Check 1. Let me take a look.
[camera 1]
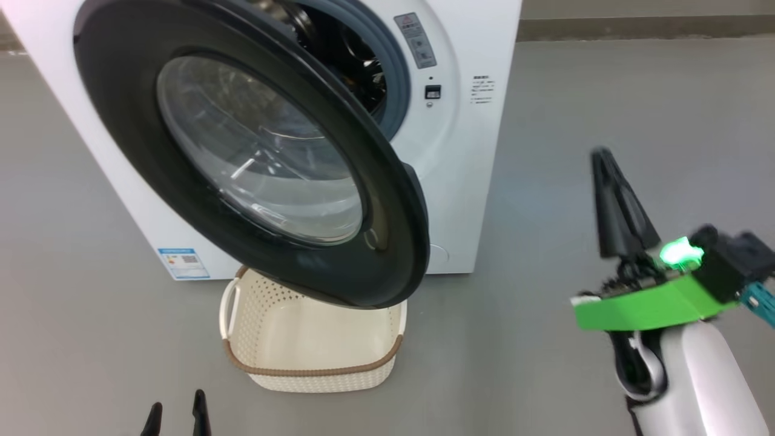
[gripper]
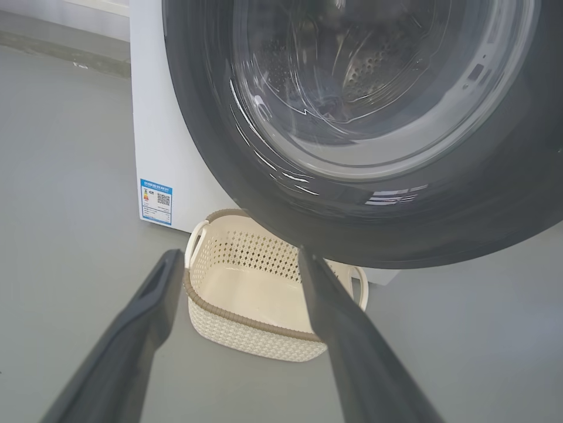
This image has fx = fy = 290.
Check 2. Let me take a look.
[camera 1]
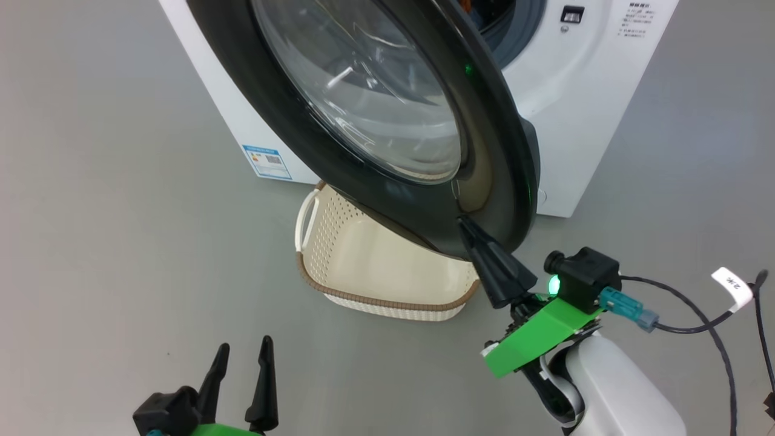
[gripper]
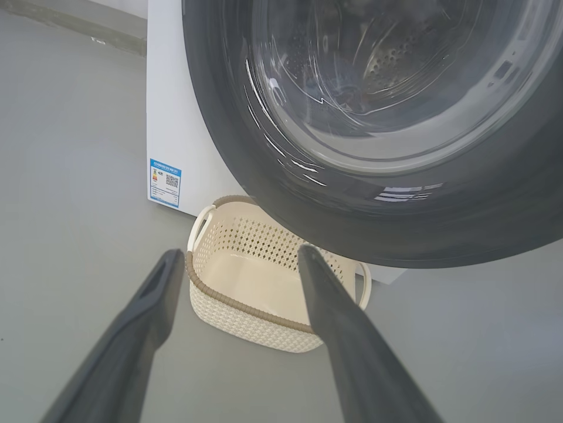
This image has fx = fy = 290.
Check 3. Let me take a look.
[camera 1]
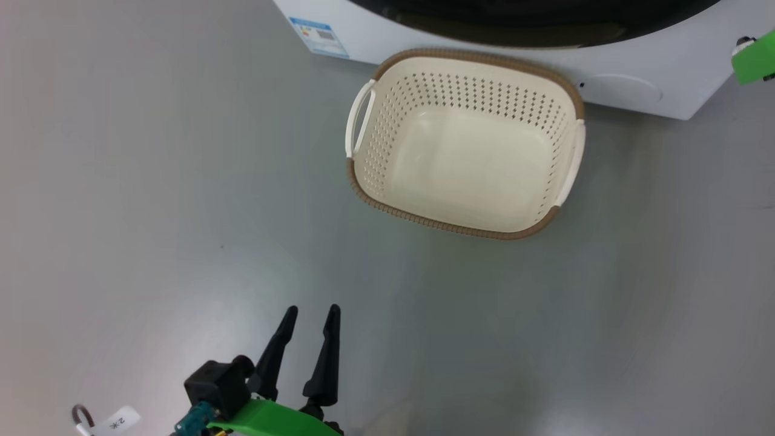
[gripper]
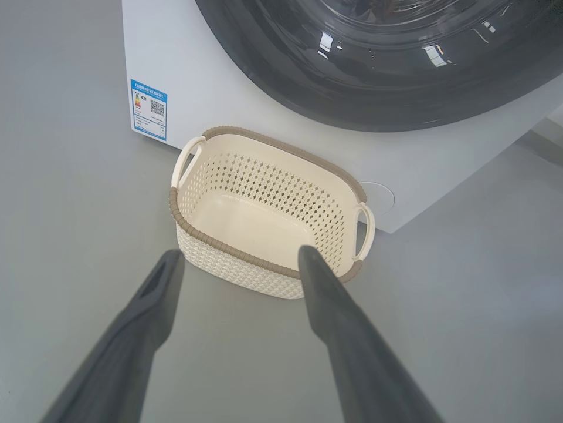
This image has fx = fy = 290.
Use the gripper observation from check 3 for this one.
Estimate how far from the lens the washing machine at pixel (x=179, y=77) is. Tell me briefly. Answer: Around 0.416m.
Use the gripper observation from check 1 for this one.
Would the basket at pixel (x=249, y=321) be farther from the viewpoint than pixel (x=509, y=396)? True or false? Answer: False
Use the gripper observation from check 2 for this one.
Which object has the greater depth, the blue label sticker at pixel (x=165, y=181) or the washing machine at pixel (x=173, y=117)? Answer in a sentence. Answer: My answer is the blue label sticker.
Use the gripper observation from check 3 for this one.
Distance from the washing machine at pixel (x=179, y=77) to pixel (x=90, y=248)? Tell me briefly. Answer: roughly 0.293m
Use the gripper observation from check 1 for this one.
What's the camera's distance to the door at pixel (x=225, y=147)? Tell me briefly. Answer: About 0.416m from the camera.
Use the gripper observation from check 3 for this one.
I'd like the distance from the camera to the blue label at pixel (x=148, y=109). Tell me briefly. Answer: 0.474m or so.
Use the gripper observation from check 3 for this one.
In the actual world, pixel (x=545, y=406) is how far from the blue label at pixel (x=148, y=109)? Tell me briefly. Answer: Best guess: 0.899m.
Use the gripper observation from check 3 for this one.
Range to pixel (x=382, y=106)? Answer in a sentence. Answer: Its depth is about 0.366m.
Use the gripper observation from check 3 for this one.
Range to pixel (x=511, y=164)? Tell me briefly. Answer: Roughly 1.107m.
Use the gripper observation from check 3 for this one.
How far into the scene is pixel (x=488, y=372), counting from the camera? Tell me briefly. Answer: Around 0.546m.
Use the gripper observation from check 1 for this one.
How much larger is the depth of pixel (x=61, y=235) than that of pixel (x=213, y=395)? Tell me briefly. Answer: Roughly 0.105m.
